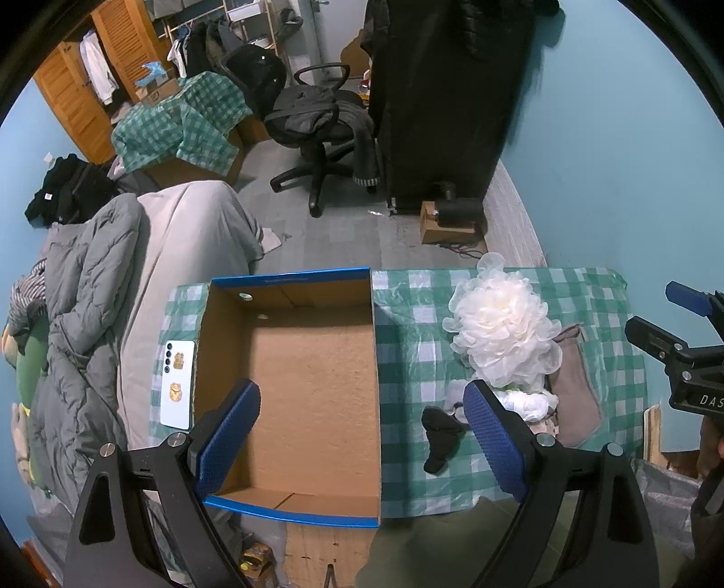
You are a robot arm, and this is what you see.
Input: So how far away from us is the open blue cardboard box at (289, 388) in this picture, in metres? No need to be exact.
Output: 0.39 m, roughly.
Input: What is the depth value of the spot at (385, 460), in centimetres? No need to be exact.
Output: Roughly 34 cm from the viewpoint.
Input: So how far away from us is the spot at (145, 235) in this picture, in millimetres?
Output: 842 mm or so.
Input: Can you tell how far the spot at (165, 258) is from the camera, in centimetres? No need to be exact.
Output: Around 79 cm.
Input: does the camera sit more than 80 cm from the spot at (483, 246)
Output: Yes.
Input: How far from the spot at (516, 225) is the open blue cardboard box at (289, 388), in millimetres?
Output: Straight line: 957 mm.
